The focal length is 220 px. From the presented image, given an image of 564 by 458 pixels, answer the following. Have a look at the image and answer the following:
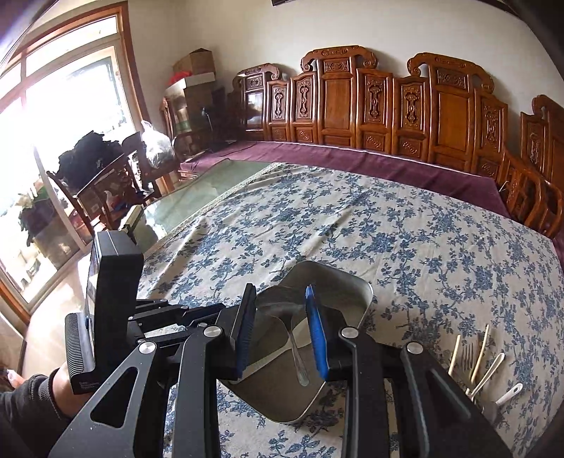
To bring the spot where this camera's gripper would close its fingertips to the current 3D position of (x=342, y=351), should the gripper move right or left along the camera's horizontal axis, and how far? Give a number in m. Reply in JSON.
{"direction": "right", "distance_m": 0.022}

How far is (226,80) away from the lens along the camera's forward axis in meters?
1.560

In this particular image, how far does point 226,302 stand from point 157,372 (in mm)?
298

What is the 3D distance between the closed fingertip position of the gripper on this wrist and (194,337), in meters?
0.066

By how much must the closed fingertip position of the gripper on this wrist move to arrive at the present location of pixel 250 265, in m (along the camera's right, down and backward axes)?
(-0.058, 0.016, -0.273)

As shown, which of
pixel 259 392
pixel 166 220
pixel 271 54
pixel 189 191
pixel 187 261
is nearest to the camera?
pixel 259 392

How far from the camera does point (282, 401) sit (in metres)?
0.209

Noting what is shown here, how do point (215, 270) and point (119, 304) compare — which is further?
point (215, 270)

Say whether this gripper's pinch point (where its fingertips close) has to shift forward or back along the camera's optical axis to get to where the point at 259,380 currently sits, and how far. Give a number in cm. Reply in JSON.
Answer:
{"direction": "forward", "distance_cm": 10.6}

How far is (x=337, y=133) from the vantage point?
1.203 metres

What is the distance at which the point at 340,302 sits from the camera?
305 mm

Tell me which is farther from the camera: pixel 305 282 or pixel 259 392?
pixel 305 282

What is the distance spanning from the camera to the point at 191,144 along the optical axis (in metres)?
1.549

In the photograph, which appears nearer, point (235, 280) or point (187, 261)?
point (235, 280)

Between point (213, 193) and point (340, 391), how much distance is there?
654mm

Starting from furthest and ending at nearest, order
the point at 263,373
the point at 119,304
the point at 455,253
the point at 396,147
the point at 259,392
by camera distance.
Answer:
the point at 396,147 > the point at 455,253 > the point at 263,373 > the point at 259,392 > the point at 119,304

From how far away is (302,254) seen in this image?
0.401m

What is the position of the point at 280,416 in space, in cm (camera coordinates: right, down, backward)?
(0.0, 21.3, -19.4)

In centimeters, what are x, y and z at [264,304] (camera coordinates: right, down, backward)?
(-0.9, 3.9, -12.5)

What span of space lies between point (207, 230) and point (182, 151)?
1360mm

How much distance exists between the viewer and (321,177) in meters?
0.648

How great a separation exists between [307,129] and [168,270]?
1.275 metres

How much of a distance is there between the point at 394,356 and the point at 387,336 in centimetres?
23.2

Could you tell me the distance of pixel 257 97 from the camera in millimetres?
1458

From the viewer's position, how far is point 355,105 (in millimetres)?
1055

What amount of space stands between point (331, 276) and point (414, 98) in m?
1.154

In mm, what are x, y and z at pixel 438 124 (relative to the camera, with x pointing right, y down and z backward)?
(829, -594, -798)
